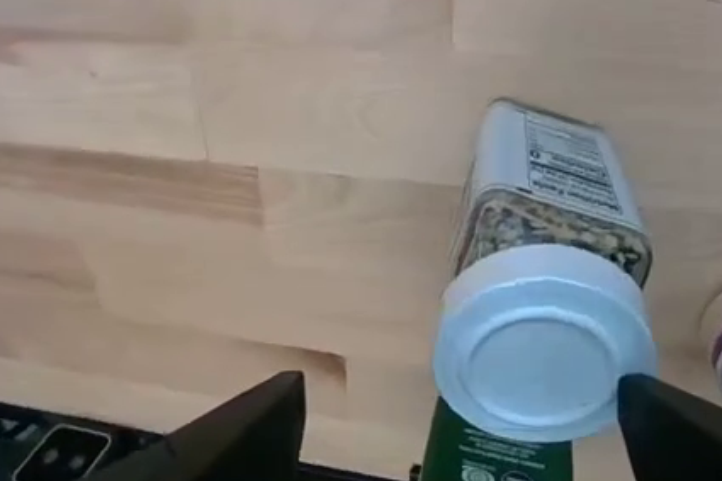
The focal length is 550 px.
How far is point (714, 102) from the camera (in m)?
0.17
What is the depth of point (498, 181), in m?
0.13
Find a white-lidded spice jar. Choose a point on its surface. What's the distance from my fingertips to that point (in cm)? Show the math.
Where the fingertips would meet: pixel (466, 390), depth ≈ 10.9 cm
White-lidded spice jar: pixel (546, 335), depth ≈ 10.8 cm
Forward = object depth − fingertip depth = 10.8 − 10.9 = -0.1 cm
Right of the fingertips ≈ 1.6 cm
Down from the fingertips ≈ -1.1 cm
Distance = √(forward² + right² + down²) = √((-0.1)² + 1.6² + (-1.1)²) = 1.9 cm
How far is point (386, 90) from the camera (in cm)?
19.4
